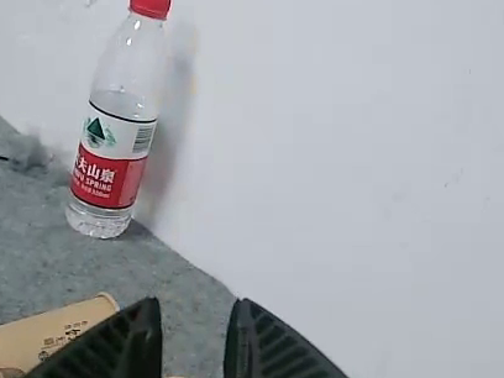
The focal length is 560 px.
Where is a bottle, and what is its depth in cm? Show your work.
Location: (114, 129)
Edges: (88, 103), (157, 119)
Apparent size = √((157 − 88)² + (119 − 103)²) = 71 px
Actual size ≈ 6.4 cm
Depth = focal length × actual size ÷ apparent size = 560 × 6.4 ÷ 71 = 50.5 cm
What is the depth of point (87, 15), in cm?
60.8
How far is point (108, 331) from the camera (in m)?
0.11
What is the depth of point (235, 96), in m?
0.51
